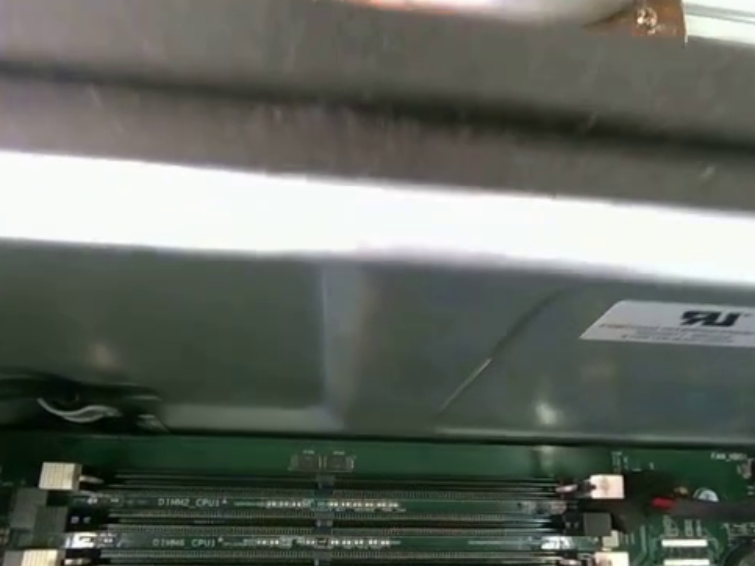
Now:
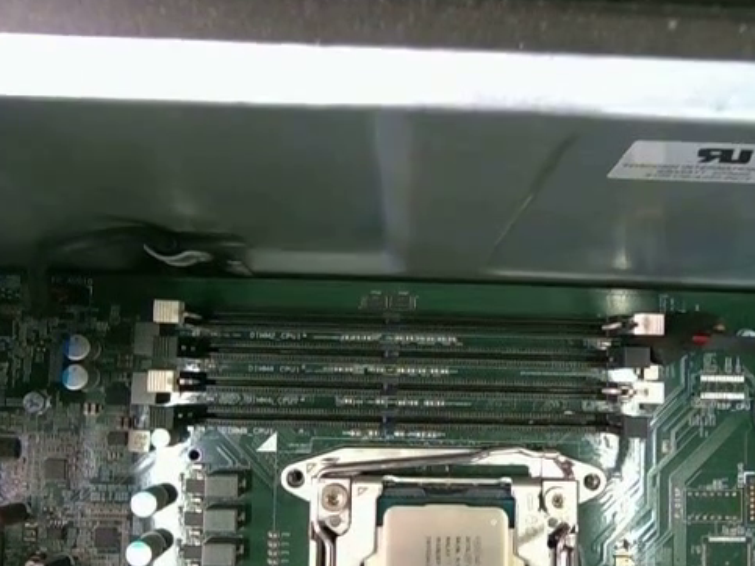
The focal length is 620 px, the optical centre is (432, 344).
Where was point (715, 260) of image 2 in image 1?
[672, 419]
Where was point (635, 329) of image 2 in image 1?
[593, 492]
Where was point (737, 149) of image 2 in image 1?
[724, 312]
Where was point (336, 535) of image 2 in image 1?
out of view
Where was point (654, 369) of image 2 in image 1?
[613, 536]
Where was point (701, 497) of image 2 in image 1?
out of view
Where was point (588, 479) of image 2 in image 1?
out of view
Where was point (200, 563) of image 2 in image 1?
out of view
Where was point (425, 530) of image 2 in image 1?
out of view
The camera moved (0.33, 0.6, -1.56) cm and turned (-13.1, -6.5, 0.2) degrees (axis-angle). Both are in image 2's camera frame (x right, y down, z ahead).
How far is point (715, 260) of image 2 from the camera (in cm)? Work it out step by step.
In image 1: (672, 419)
Lens distortion: small
Without the rotation = (672, 419) rotated by (13.1, 6.5, -0.2) degrees = (757, 276)
Parallax in x = 757 - 715 = 42 px
Pixels from centre = 757 - 432 = 325 px
Depth = (focal length * move right - pixels from centre * move ahead) / parallax = (620 * 0.33 - 325 * (-1.56)) / 42 = (204.6 - (-507)) / 42 = 711.6 / 42 = 16.9 cm
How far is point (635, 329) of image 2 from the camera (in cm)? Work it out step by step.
In image 1: (593, 492)
Lens distortion: small
Without the rotation = (593, 492) rotated by (13.1, 6.5, -0.2) degrees = (666, 349)
Parallax in x = 666 - 635 = 31 px
Pixels from centre = 666 - 432 = 234 px
Depth = (focal length * move right - pixels from centre * move ahead) / parallax = (620 * 0.33 - 234 * (-1.56)) / 31 = (204.6 - (-365.04)) / 31 = 569.64 / 31 = 18.4 cm
